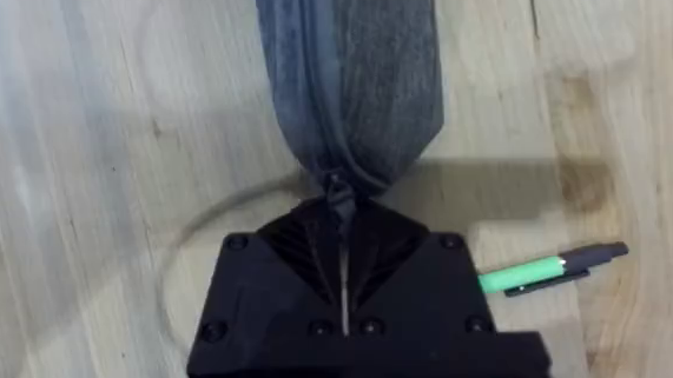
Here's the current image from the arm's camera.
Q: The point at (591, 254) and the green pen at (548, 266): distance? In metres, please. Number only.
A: 0.02
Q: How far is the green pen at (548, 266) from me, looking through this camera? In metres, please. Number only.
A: 0.22
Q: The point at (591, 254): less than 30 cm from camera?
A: yes
